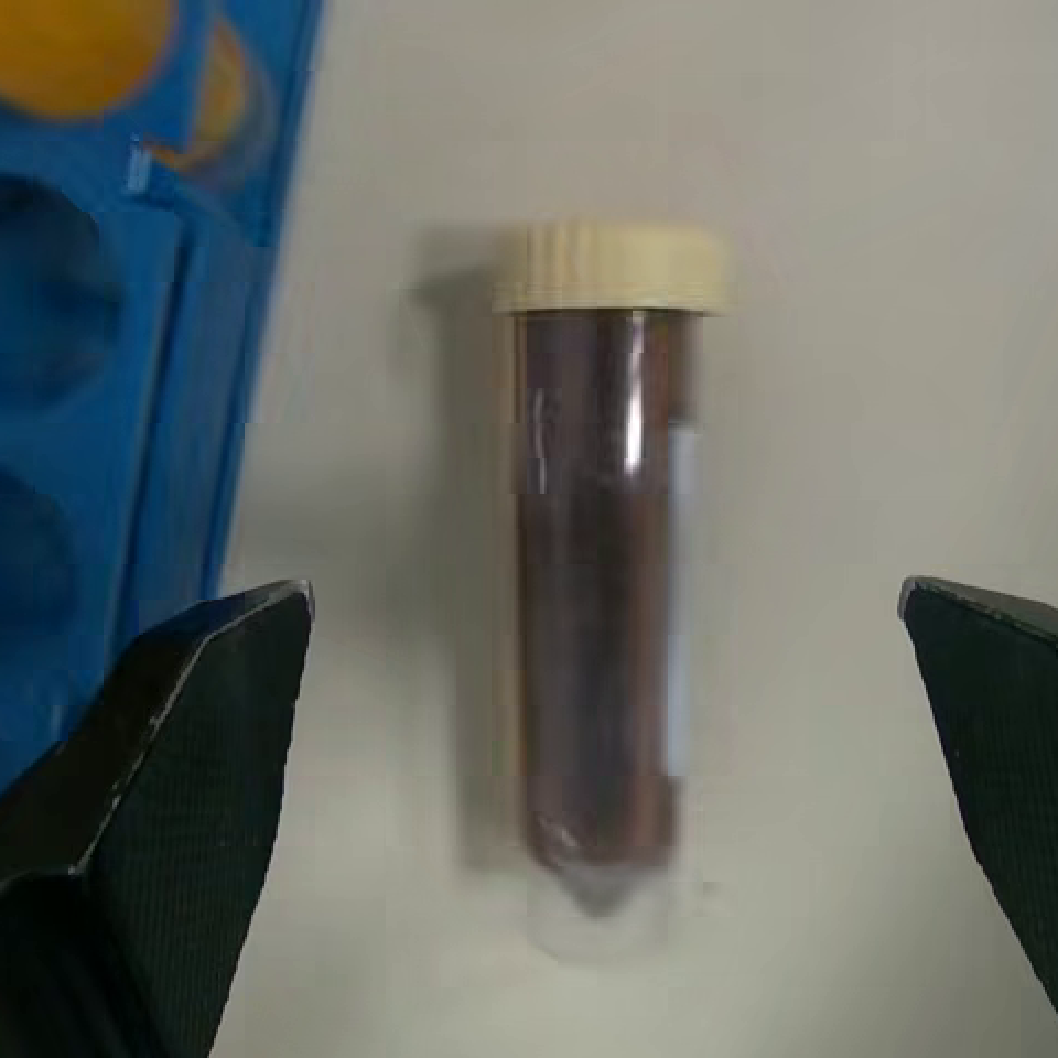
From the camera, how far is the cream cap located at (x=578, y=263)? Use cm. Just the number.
12.7
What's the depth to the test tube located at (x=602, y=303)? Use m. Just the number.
0.128
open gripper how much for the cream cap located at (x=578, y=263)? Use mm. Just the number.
12
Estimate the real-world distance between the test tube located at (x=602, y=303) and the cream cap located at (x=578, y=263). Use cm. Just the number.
0.7
